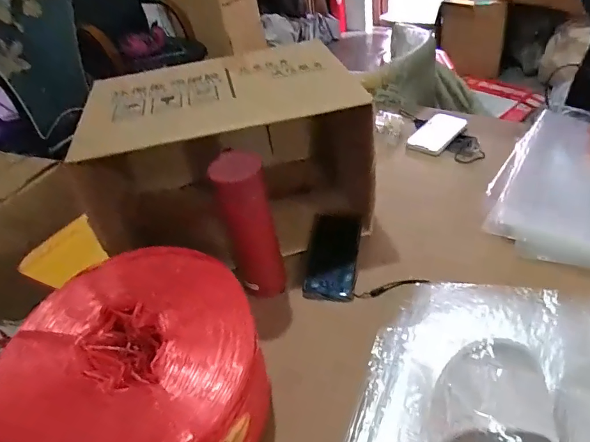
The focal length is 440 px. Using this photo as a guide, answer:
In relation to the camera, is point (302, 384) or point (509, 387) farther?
point (302, 384)

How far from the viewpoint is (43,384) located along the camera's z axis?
17.98 inches

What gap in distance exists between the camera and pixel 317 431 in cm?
50.2

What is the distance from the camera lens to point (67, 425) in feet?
1.420

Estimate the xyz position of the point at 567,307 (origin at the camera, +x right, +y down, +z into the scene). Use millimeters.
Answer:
(336, 107, 513)

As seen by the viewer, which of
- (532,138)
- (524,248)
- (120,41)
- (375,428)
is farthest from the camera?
(120,41)

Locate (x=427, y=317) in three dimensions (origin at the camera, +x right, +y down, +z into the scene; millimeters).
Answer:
(169, 122, 542)

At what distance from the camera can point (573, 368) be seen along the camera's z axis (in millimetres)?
452

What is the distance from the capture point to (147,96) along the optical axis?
2.281 ft

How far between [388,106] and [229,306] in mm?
883

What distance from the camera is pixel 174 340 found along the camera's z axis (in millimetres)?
479

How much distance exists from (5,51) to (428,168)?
1.500 meters

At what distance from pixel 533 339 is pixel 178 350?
0.403 m

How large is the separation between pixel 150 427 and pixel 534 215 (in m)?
0.642

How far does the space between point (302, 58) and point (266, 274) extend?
0.374 metres

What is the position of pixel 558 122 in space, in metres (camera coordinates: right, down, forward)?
(0.557, -0.209, 0.878)

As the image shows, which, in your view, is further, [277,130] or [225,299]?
[277,130]

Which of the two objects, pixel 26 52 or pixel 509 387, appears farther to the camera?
pixel 26 52

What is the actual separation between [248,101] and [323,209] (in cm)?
24.2

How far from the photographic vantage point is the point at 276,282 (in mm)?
658

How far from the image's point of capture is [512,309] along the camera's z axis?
1.723 feet

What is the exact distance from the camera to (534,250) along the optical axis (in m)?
0.656

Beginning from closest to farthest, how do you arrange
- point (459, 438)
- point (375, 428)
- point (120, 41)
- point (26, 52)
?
point (459, 438) < point (375, 428) < point (26, 52) < point (120, 41)
